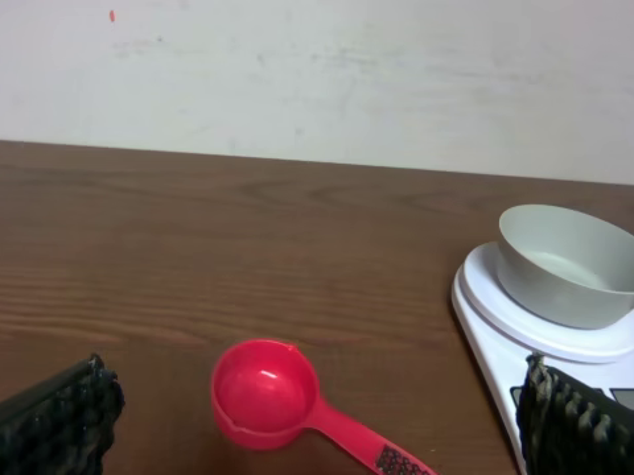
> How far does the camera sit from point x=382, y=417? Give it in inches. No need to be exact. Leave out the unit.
11
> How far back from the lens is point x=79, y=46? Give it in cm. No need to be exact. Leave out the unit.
53
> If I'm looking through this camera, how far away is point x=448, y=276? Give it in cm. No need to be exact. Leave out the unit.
41
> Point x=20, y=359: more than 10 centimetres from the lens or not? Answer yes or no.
Yes
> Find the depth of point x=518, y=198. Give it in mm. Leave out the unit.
580
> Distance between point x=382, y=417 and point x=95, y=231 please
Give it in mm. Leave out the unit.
321
